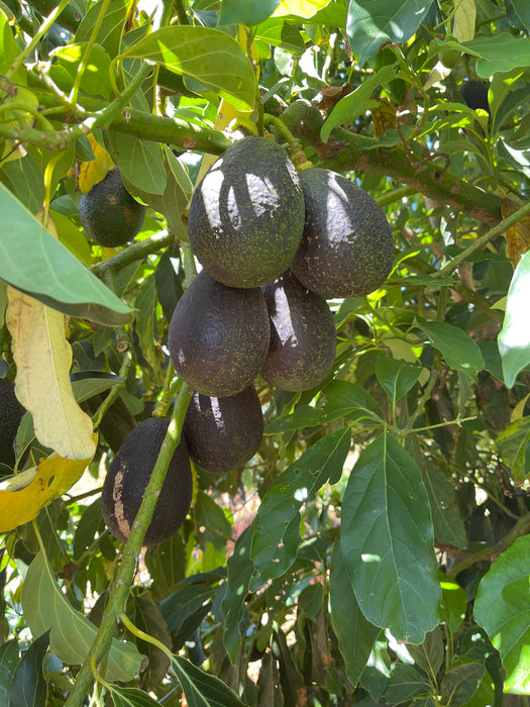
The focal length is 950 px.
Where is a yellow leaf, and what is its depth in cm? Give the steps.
Pixel: (47, 376)
Opposite edges: (11, 287), (74, 459)
Size in pixels = √((74 − 11)² + (459 − 287)²) = 183 px
True size ≈ 11.2 cm
Depth = focal length × true size / size in pixels = 950 × 11.2 / 183 = 58.1 cm
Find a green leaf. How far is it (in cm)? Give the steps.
Pixel: (391, 541)
Opposite edges: (377, 438), (407, 640)
Size in pixels = √((407 − 377)² + (640 − 438)²) = 204 px
True size ≈ 15.2 cm
Depth = focal length × true size / size in pixels = 950 × 15.2 / 204 = 70.8 cm
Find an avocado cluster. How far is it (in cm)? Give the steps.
Pixel: (250, 312)
Opposite edges: (123, 539), (323, 170)
Size in pixels = √((323 − 123)² + (539 − 170)²) = 420 px
True size ≈ 30.5 cm
Depth = focal length × true size / size in pixels = 950 × 30.5 / 420 = 69.0 cm
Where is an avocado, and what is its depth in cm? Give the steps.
Pixel: (246, 214)
Opposite edges: (232, 285), (262, 137)
Size in pixels = √((262 − 232)² + (285 − 137)²) = 151 px
True size ≈ 10.1 cm
Depth = focal length × true size / size in pixels = 950 × 10.1 / 151 = 63.5 cm
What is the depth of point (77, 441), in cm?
57.1
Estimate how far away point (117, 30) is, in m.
0.73
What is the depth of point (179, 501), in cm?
82.7
